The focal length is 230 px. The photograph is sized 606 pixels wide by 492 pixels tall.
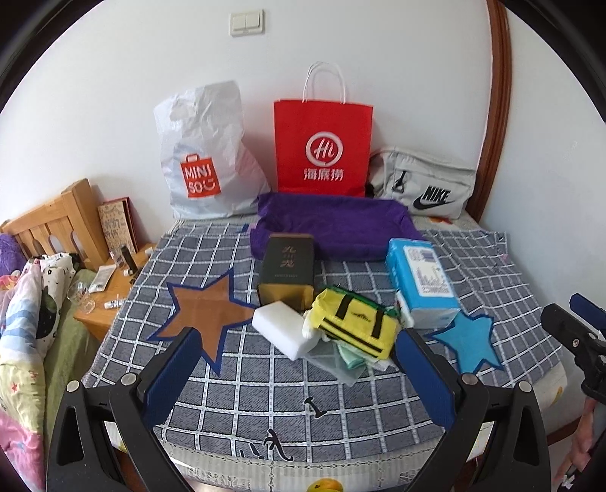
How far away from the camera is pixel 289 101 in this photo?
42.6cm

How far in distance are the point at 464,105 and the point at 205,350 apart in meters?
0.94

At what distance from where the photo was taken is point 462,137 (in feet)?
1.83

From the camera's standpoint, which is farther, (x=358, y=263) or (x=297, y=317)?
(x=358, y=263)

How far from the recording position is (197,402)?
236 millimetres

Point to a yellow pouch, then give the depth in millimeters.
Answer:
[356, 325], 255 millimeters

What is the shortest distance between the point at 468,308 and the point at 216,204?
0.57 metres

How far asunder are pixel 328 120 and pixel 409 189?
0.903ft

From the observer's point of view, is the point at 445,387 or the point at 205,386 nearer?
the point at 445,387

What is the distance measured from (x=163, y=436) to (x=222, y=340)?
6.58 inches

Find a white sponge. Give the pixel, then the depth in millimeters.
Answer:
(283, 328), 281 millimeters

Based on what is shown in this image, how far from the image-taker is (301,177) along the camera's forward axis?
55.1cm

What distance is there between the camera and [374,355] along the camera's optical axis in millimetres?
243

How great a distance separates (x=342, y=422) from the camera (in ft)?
0.74

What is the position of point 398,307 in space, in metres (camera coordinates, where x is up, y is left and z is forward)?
(-0.064, -0.143, 0.310)

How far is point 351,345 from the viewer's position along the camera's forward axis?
24.8cm

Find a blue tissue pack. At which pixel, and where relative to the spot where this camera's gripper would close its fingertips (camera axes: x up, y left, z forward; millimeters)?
(420,280), offset (8, -186, 194)

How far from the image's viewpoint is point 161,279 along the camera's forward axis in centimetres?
38.7

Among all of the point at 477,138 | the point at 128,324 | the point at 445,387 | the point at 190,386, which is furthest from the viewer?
the point at 477,138

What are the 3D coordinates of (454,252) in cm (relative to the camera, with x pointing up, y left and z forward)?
(2.6, -37.6, 47.4)
